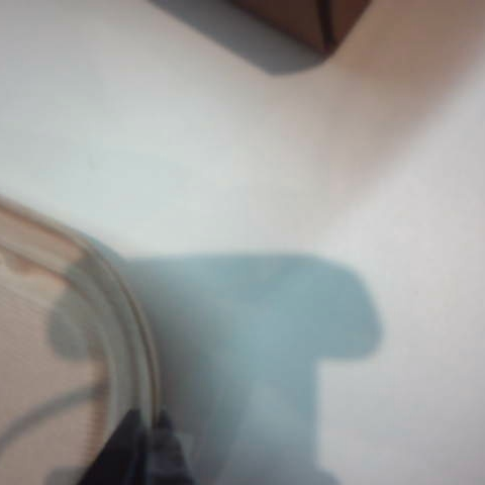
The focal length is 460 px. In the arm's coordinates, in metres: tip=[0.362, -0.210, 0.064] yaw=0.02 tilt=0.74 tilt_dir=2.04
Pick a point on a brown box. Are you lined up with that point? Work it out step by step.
Brown box: at (319, 22)
Spot straight below the gripper: (205, 398)
Offset right in the image ≈ 0.034 m
Offset up in the image ≈ 0.093 m
Image right, in the arm's axes = (cos(yaw), sin(yaw)) = (cos(0.02), sin(0.02)) = (1.000, 0.020)
Image up, in the arm's axes = (-sin(yaw), cos(yaw)) = (-0.020, 1.000)
Move = offset right × image right + offset up × image up = 0.034 × (1.000, 0.020) + 0.093 × (-0.020, 1.000) = (0.032, 0.094) m
New position = tip + move = (0.362, -0.210) + (0.032, 0.094) = (0.394, -0.116) m
Length of the move = √(0.032² + 0.094²) = 0.099 m
Lined up (within 0.02 m)? 0.099 ≥ 0.02, so no
